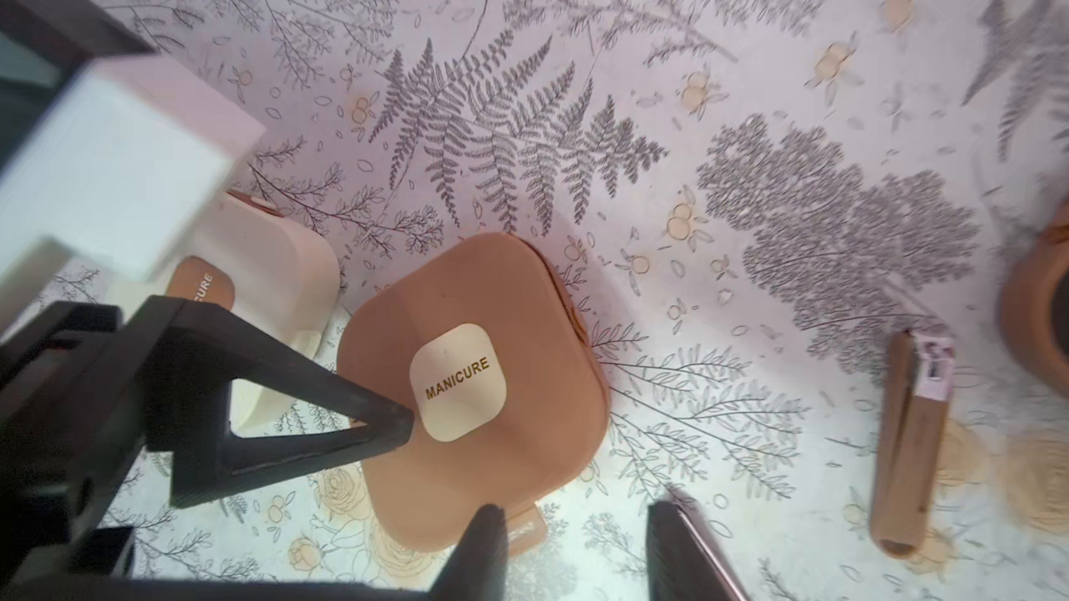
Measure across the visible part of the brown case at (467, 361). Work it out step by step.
Physical size ≈ 13.8 cm
Edges: (439, 256), (518, 551)
Size in the image = √((518 − 439)² + (551 − 256)²) = 305 px
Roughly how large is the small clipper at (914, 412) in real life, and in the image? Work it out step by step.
Physical size ≈ 8.8 cm
Edges: (898, 557), (924, 334)
Size in the image = √((924 − 898)² + (557 − 334)²) = 225 px
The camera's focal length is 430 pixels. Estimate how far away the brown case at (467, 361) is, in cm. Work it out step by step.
Depth = focal length × physical size / size in the image = 430 × 13.8 / 305 = 19.5 cm
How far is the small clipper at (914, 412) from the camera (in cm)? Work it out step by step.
Depth = focal length × physical size / size in the image = 430 × 8.8 / 225 = 16.8 cm
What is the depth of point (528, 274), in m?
0.190
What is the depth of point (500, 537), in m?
0.090
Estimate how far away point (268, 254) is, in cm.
21.2
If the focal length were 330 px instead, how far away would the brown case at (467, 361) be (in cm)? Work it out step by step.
Depth = focal length × physical size / size in the image = 330 × 13.8 / 305 = 14.9 cm
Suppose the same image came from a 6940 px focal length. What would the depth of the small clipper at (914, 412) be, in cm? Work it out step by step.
Depth = focal length × physical size / size in the image = 6940 × 8.8 / 225 = 271.4 cm
